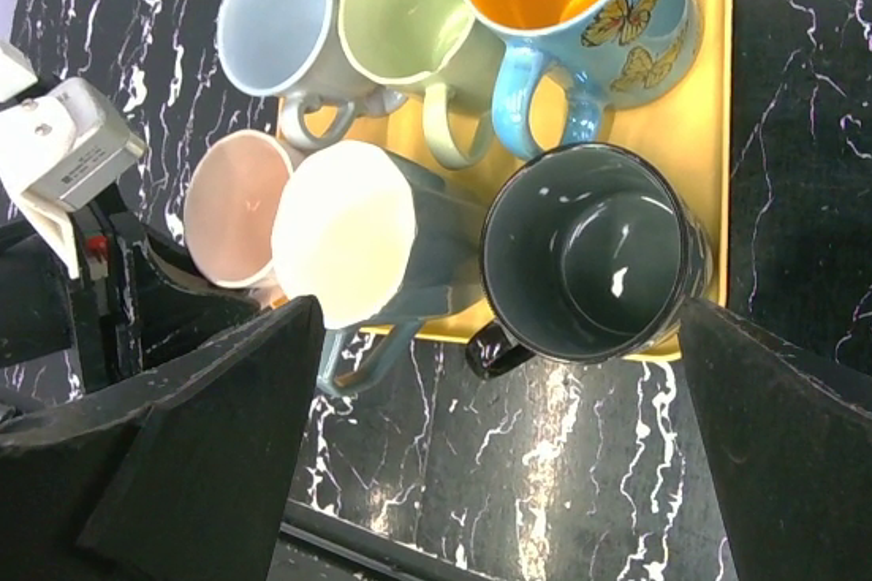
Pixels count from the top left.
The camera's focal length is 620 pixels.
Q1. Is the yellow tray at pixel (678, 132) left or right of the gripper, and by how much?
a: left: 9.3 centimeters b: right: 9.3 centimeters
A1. b

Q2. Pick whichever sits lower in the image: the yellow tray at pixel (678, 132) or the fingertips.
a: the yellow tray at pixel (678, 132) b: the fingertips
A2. b

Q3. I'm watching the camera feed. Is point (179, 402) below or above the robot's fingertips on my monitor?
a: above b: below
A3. b

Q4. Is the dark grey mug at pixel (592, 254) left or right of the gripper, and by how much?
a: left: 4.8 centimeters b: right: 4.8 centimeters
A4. b

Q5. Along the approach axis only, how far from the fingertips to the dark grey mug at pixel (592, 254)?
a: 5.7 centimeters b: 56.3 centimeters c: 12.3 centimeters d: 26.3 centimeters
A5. c

